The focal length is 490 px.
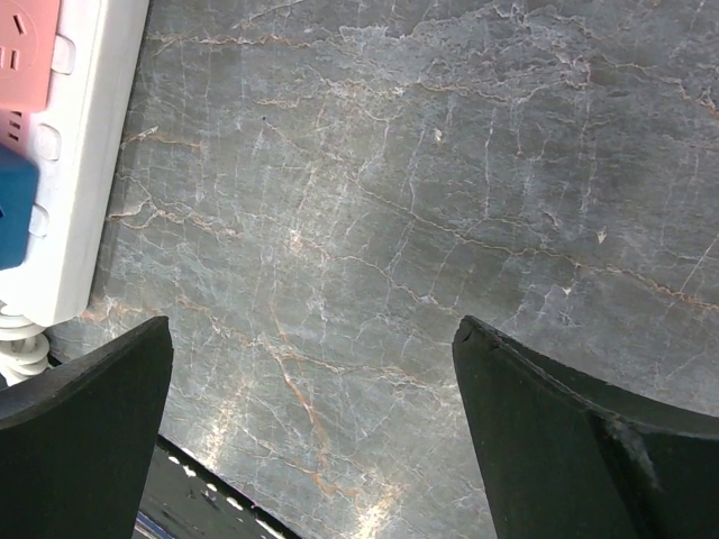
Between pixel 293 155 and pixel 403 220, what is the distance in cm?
5.8

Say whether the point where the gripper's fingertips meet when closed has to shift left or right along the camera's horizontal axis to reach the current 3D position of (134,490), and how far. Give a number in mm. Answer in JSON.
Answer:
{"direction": "left", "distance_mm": 40}

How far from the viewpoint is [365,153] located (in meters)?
0.209

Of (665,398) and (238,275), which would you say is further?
(238,275)

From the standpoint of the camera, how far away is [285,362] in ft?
0.808

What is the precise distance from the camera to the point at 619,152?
183 mm

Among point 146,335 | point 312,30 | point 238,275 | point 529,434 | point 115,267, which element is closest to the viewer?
point 529,434

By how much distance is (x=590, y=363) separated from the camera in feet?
0.665

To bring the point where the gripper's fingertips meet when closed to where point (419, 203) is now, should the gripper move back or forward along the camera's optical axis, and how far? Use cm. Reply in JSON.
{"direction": "forward", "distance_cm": 5.9}

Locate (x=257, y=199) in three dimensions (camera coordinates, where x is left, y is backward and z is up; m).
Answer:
(0.049, -0.229, 0.034)

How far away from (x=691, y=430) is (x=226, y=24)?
22.3 centimetres

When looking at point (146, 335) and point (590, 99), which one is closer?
point (146, 335)

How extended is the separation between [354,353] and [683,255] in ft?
0.448

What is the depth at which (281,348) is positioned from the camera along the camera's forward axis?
0.805 feet

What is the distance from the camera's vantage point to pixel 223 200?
0.772 feet

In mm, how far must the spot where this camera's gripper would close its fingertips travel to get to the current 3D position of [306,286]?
85

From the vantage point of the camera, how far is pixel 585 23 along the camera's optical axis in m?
0.176

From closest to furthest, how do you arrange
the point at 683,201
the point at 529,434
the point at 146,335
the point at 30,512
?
the point at 30,512 → the point at 529,434 → the point at 146,335 → the point at 683,201

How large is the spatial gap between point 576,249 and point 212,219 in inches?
6.48

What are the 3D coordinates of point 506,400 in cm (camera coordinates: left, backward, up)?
(-3.3, -11.2, -2.9)

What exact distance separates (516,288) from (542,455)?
4.59 inches

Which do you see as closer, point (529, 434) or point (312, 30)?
point (529, 434)

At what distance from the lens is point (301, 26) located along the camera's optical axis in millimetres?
204

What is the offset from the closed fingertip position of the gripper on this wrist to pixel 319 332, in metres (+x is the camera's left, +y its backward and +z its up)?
(0.005, -0.088, -0.014)

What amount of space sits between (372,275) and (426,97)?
7.9 centimetres

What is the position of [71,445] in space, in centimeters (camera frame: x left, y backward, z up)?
(5.2, -8.3, -3.2)

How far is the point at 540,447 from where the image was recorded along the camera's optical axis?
95mm
